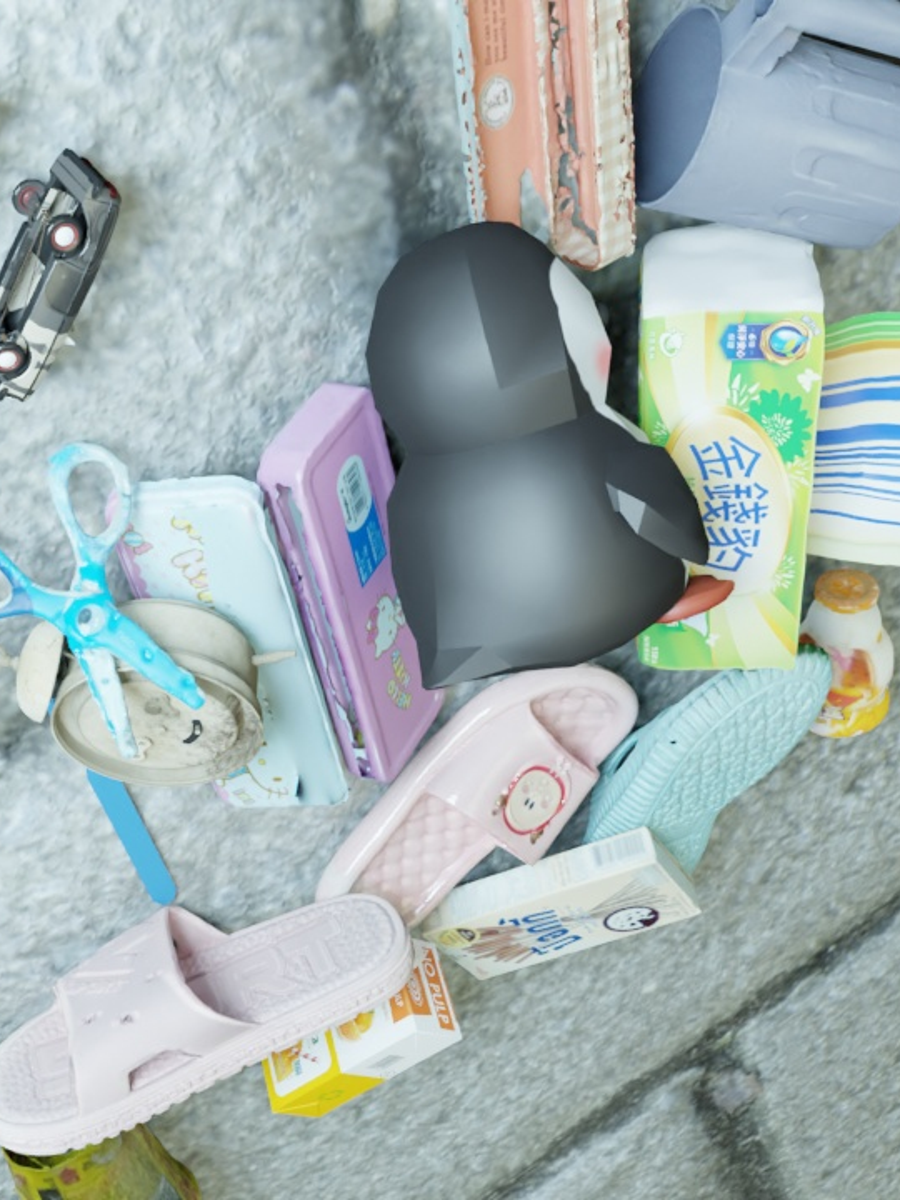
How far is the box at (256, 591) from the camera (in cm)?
72.2
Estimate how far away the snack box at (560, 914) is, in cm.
91.7
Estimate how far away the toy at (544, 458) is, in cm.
65.0
